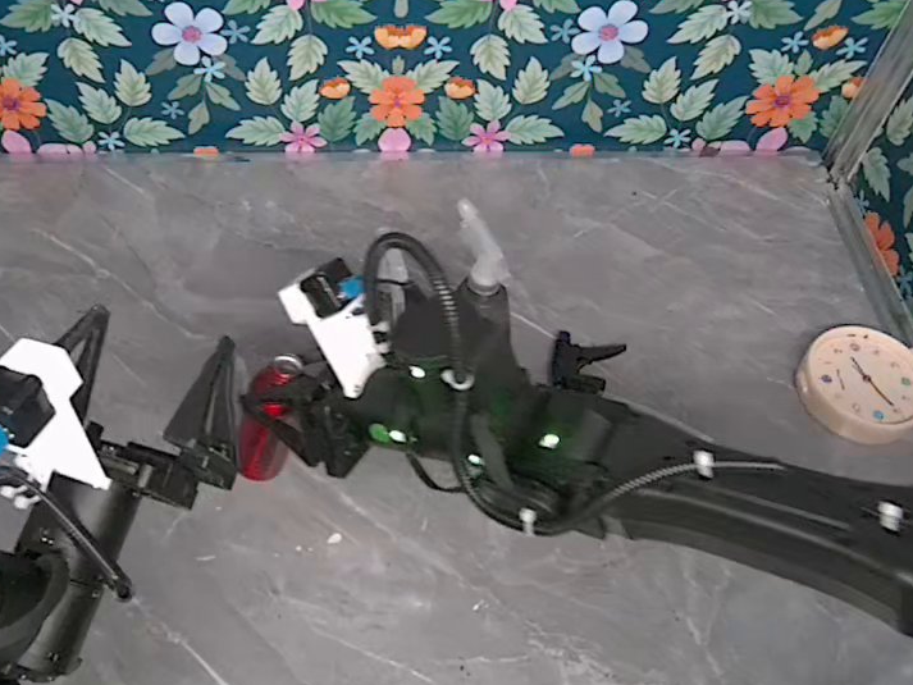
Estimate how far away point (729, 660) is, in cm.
84.0
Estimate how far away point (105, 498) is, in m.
0.53
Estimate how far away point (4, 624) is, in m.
0.44
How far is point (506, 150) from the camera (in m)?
1.26
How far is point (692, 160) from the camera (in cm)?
124.8
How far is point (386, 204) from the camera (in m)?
1.19
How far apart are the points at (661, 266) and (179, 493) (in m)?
0.75
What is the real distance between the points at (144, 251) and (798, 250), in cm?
79.3
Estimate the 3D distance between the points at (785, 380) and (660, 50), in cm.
41.4
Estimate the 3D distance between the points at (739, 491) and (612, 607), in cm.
40.7
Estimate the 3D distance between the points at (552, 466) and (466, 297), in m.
0.36
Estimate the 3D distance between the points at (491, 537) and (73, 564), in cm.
50.6
